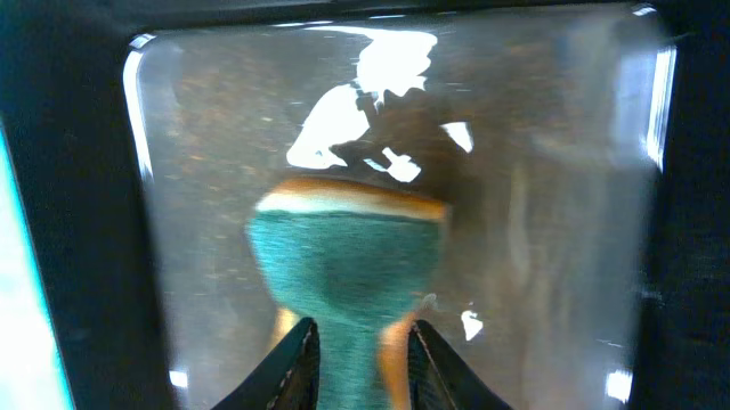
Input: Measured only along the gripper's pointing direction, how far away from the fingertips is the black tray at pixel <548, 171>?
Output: 4.3 centimeters
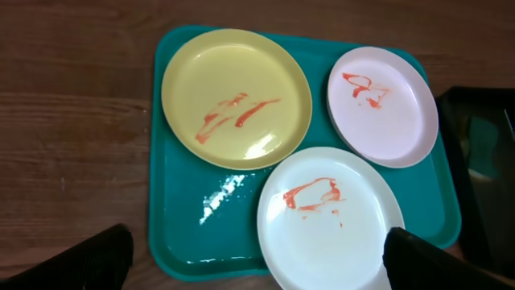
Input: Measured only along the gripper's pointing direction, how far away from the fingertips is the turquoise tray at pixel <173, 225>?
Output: 14.3 centimeters
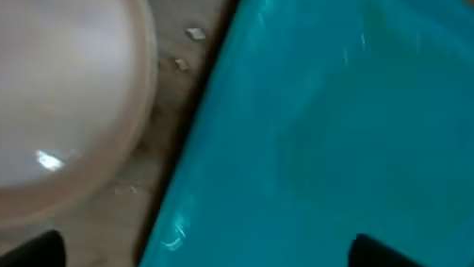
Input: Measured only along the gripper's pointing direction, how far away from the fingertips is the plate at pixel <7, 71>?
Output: 9.0 centimeters
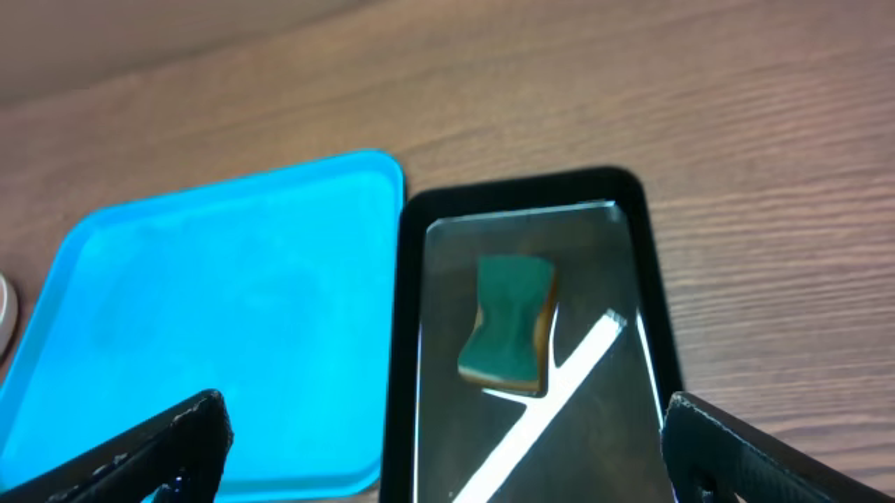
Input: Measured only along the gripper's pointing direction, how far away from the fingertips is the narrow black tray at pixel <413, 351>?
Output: 21.4 centimeters
